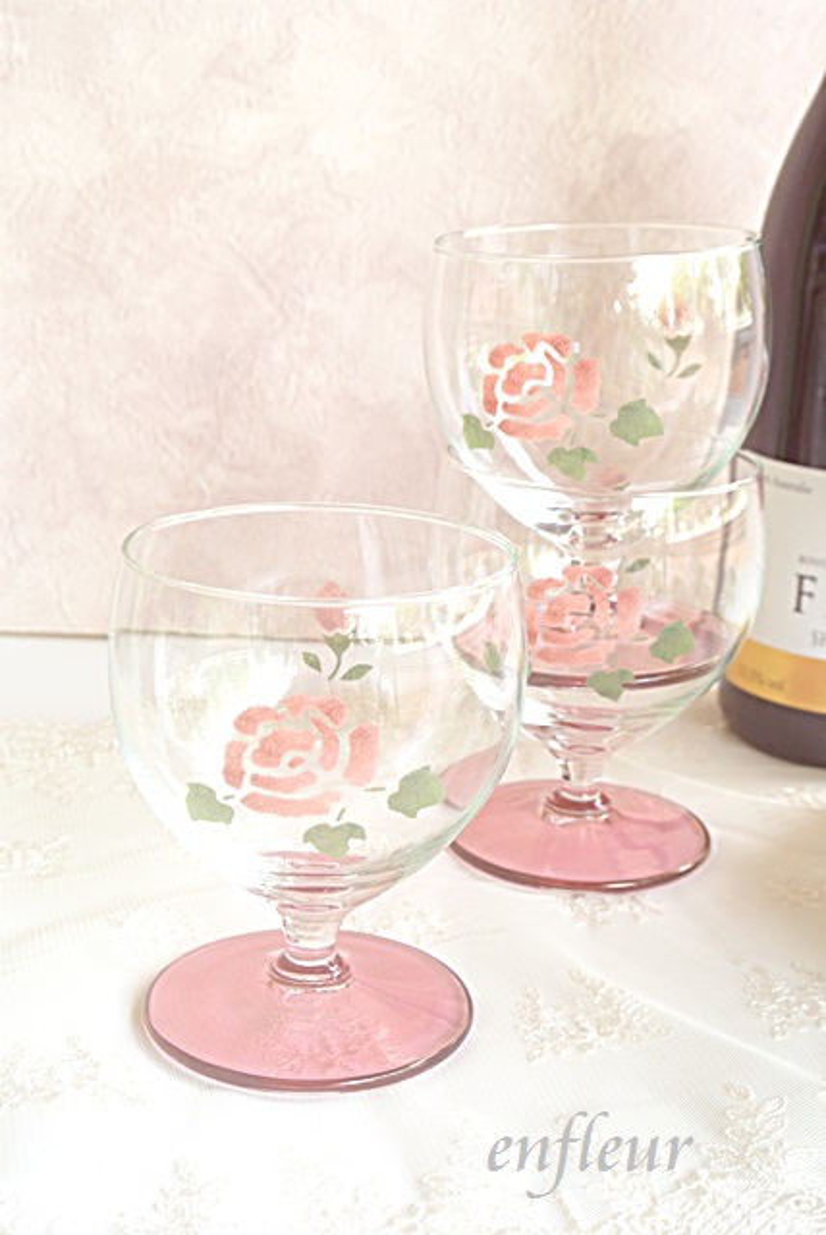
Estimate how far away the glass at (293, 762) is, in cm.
41.7
